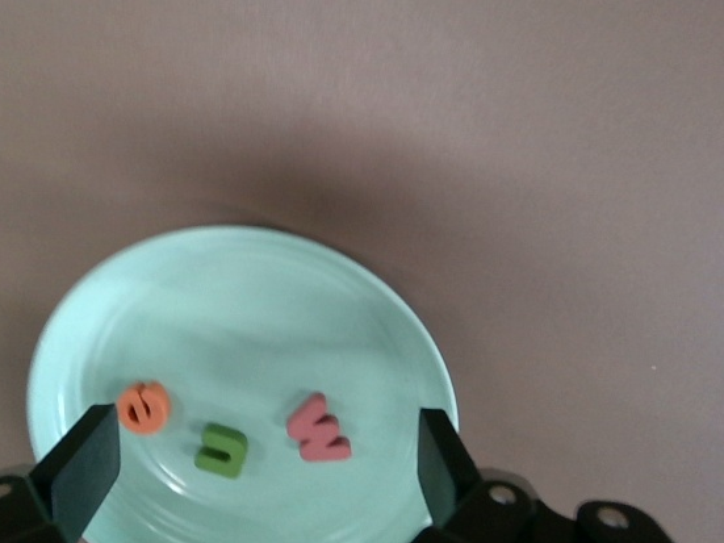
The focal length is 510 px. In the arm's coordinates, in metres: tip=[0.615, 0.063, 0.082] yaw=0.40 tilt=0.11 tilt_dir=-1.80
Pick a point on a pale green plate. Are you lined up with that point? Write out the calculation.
Pale green plate: pixel (238, 297)
Going straight down, the gripper lands at: (293, 325)
Offset right in the picture ≈ -0.026 m
Offset up in the picture ≈ 0.013 m
Picture right, in the arm's axes = (cos(yaw), sin(yaw)) = (cos(0.40), sin(0.40)) = (0.921, 0.389)
Picture up, in the arm's axes = (-sin(yaw), cos(yaw)) = (-0.389, 0.921)
Move = offset right × picture right + offset up × picture up = -0.026 × (0.921, 0.389) + 0.013 × (-0.389, 0.921) = (-0.029, 0.002) m
Target = tip + move = (0.615, 0.063) + (-0.029, 0.002) = (0.586, 0.065) m
Distance to move = √((-0.029)² + 0.002²) = 0.029 m
Lined up (within 0.02 m)? 0.029 ≥ 0.02, so no
